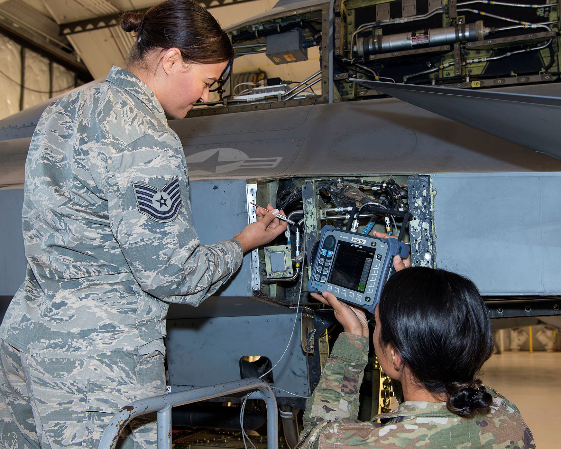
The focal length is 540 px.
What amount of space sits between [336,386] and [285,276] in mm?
687

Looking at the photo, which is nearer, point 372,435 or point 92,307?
point 372,435

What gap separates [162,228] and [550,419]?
6.77 metres

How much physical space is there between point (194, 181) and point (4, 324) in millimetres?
954

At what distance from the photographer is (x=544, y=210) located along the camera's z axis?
77.4 inches

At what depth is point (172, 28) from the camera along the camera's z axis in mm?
1576

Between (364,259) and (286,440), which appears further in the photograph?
(286,440)

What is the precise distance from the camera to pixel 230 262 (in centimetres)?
178

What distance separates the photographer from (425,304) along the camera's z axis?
1288 millimetres

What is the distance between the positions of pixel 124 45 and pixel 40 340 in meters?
11.8

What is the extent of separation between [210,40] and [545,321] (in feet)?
18.7

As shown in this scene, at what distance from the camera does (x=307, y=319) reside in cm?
262

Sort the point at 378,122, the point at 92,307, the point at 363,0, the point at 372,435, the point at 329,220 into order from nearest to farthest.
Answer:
the point at 372,435 → the point at 92,307 → the point at 329,220 → the point at 378,122 → the point at 363,0

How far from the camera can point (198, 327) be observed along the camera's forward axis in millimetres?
2802

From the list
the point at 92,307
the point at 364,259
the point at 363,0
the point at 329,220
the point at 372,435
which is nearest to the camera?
the point at 372,435

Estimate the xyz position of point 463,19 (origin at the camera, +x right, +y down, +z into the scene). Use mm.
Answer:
(1110, -1245, 3337)

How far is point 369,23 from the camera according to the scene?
3.52m

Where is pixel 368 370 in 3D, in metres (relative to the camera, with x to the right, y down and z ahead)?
(0.54, 0.88, 3.28)

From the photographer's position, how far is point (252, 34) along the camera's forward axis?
3767 mm

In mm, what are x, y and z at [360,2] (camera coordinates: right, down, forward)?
(529, -1468, 3631)

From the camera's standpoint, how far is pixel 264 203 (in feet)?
7.38

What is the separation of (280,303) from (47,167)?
117 centimetres

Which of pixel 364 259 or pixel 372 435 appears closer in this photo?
pixel 372 435
